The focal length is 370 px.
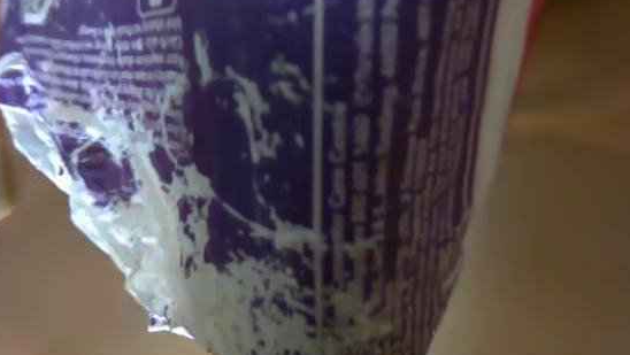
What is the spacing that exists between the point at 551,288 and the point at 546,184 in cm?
5.9

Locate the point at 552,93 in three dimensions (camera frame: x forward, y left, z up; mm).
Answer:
(148, -96, 34)

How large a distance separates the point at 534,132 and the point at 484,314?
3.96 inches

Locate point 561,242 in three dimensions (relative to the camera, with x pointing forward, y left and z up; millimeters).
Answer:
(173, -117, -31)

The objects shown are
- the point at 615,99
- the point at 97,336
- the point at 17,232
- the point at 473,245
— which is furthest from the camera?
the point at 97,336

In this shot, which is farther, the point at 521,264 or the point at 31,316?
the point at 31,316

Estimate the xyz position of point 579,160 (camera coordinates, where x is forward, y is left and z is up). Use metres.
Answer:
(0.157, -0.114, 0.007)

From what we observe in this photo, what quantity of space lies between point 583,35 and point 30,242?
30.5 cm

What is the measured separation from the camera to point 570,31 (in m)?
0.138

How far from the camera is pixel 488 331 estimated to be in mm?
201

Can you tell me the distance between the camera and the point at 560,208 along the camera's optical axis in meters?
0.167

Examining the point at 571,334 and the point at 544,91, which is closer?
the point at 544,91

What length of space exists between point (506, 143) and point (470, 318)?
0.099 m

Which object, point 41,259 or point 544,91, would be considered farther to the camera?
point 41,259

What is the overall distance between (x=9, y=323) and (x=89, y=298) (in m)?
0.076

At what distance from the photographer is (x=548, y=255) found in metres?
0.177

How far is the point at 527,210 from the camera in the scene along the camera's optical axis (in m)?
0.170

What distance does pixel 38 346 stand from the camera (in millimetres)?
268

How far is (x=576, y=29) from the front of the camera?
137mm

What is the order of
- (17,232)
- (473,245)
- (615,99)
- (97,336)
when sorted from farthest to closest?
(97,336), (17,232), (473,245), (615,99)

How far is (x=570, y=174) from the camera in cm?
16.0

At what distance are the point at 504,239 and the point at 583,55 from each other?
8.6 centimetres

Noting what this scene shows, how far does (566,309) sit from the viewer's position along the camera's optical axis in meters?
0.188
